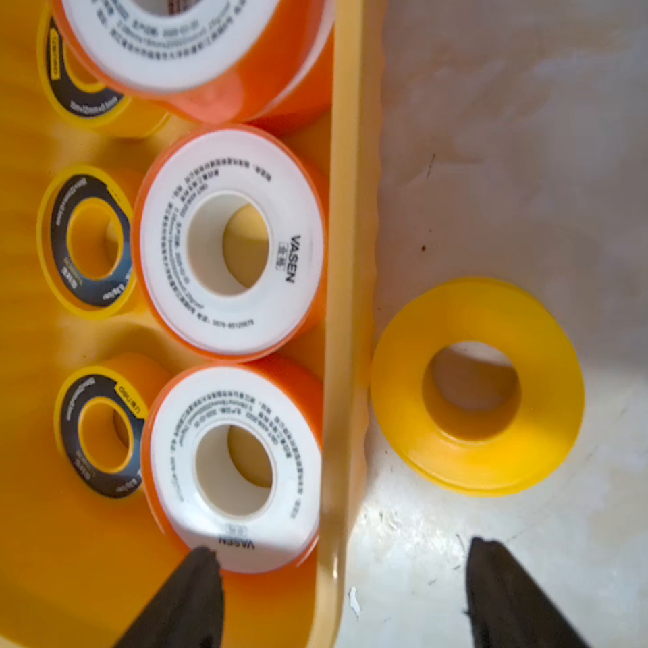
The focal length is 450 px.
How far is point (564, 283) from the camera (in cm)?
14.1
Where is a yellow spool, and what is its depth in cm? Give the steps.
Pixel: (493, 453)
Endpoints: (392, 445), (564, 334)
Apparent size = sqrt((564 - 392)^2 + (445 - 334)^2) = 205 px
Physical size ≈ 5.7 cm
Distance = focal length * physical size / apparent size = 450 * 5.7 / 205 = 12.5 cm
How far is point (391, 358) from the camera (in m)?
0.13
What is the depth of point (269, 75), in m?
0.12
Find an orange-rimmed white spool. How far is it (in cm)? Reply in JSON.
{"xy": [214, 59], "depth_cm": 11.6}
